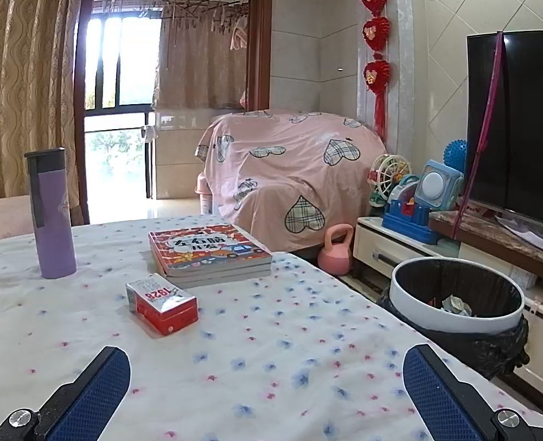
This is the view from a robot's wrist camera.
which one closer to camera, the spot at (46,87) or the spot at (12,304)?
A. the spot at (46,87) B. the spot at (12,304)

B. the spot at (12,304)

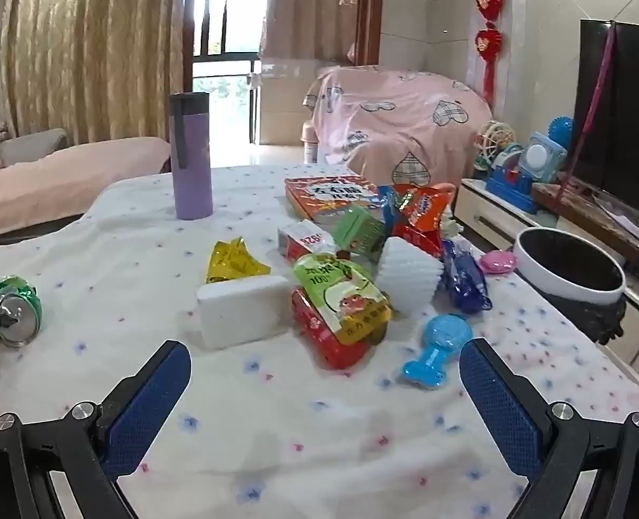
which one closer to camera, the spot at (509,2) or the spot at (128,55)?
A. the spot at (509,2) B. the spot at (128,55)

A. the spot at (509,2)

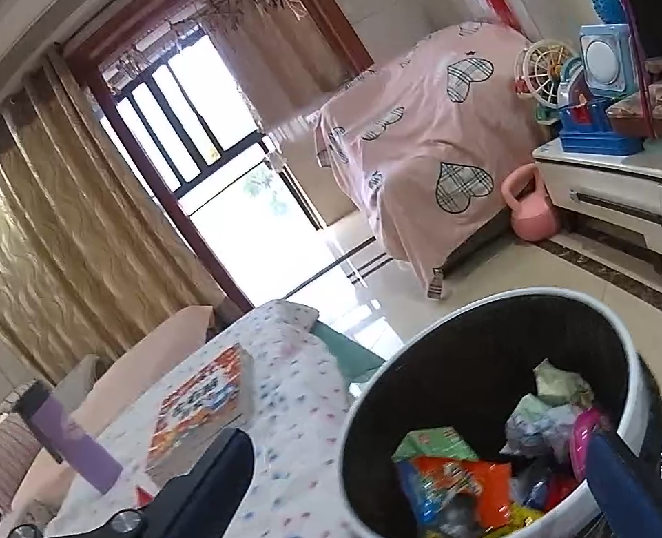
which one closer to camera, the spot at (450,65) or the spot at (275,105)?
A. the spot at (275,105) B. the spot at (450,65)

B. the spot at (450,65)

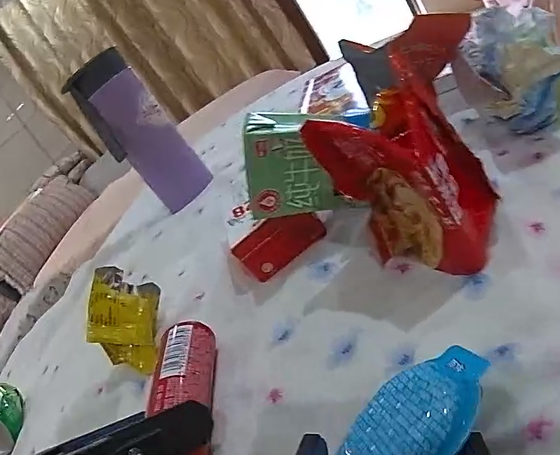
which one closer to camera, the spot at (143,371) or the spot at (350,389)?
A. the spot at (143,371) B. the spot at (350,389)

B. the spot at (350,389)

